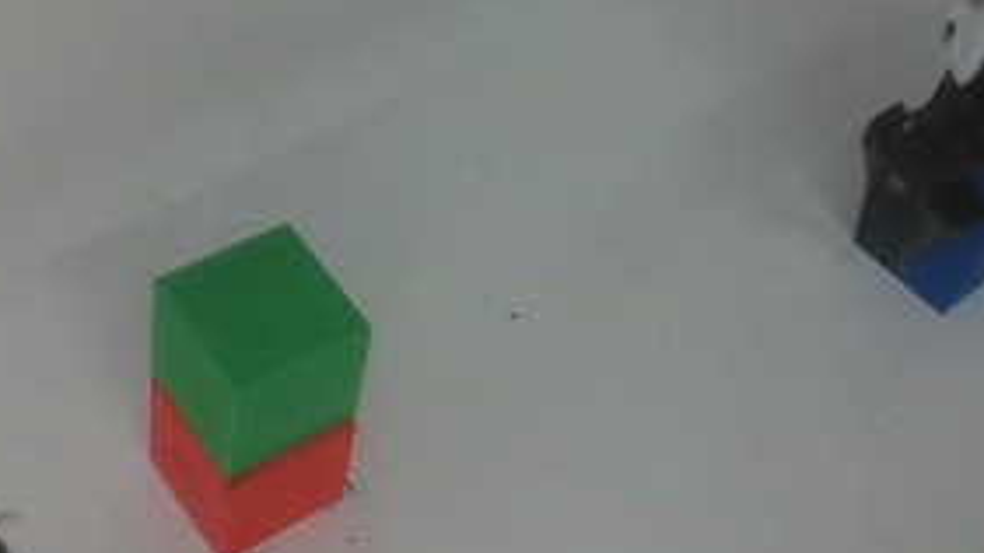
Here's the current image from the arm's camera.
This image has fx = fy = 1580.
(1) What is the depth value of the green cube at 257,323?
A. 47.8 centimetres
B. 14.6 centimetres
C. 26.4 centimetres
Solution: A.
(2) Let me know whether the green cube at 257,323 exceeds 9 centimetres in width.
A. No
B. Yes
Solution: A.
